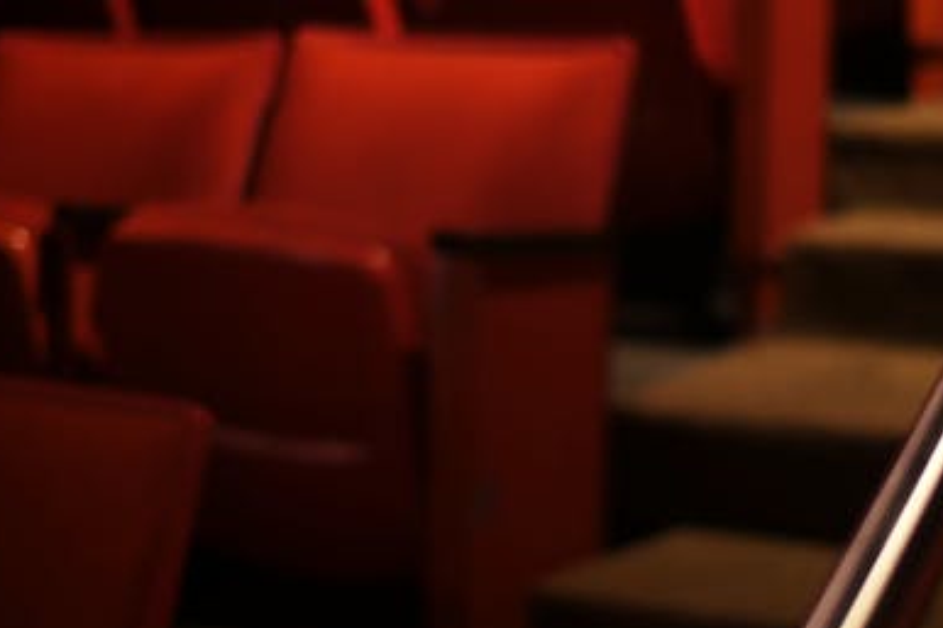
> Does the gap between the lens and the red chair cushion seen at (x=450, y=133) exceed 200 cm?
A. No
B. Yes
B
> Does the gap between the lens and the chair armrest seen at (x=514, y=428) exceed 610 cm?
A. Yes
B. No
B
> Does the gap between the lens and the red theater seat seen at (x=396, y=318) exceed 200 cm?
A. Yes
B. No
A
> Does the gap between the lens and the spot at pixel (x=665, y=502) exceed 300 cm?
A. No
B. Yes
B
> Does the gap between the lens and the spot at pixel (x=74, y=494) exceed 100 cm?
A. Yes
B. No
A
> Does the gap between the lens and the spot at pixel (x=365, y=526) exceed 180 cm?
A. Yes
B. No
A
